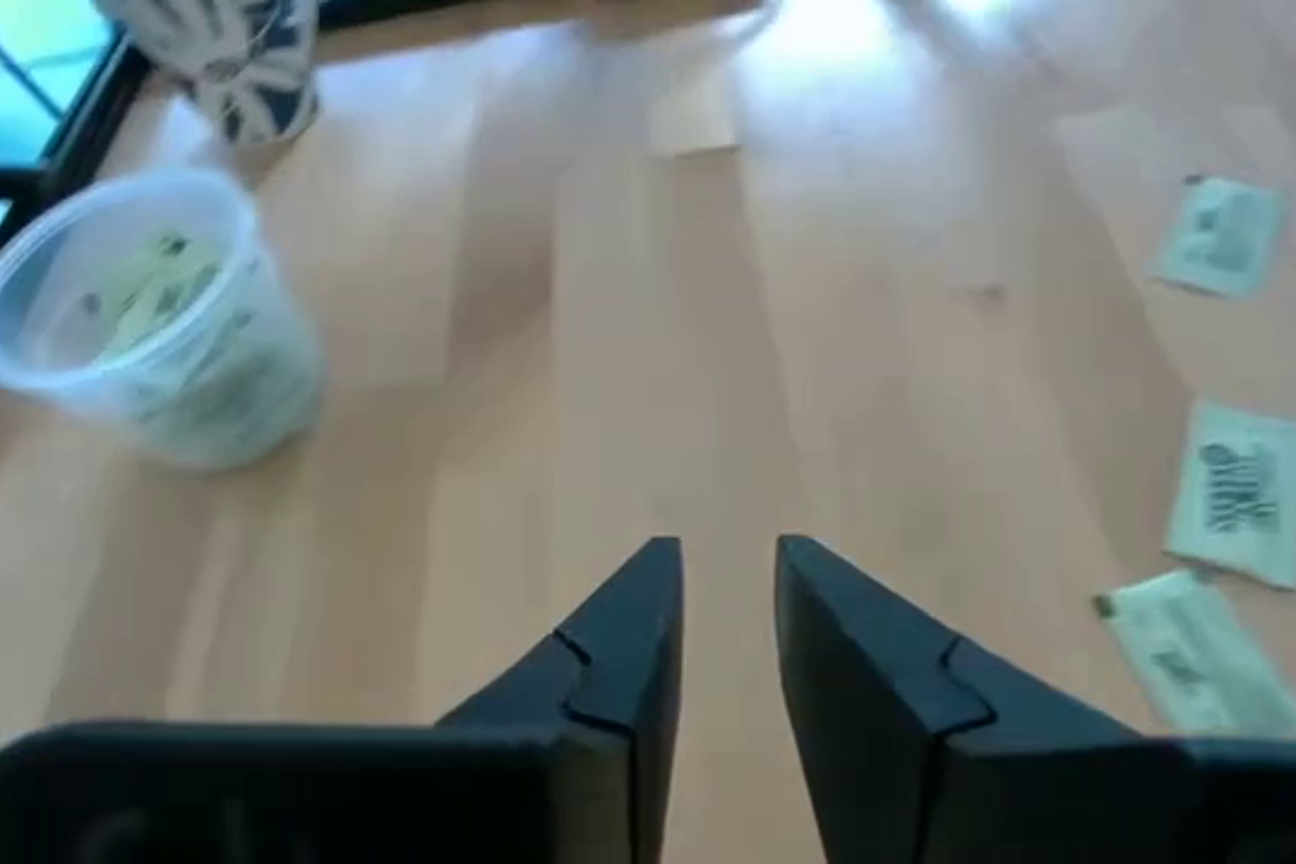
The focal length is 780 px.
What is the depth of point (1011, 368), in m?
0.293
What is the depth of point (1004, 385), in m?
0.290
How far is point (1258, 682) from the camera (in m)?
0.223
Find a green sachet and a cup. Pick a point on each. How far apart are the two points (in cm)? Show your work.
Green sachet: at (1246, 457), depth ≈ 26.0 cm
Cup: at (133, 320), depth ≈ 28.4 cm
Gap in the image plane ≈ 39.5 cm
Depth gap = 28.4 − 26.0 = 2.4 cm
Distance = √(gap in the image plane² + depth gap²) = √(39.5² + 2.4²) = 39.6 cm
